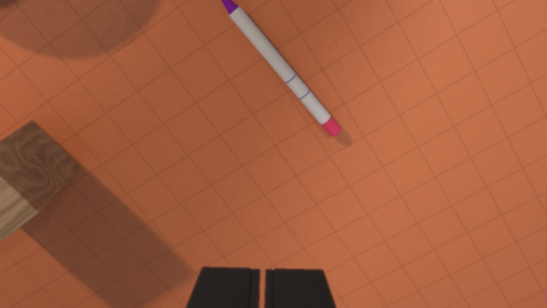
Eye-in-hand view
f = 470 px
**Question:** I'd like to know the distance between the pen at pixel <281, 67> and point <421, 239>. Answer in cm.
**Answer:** Around 18 cm

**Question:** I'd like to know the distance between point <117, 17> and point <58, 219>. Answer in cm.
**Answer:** Around 17 cm

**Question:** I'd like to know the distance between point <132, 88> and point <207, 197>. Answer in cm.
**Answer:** Around 10 cm

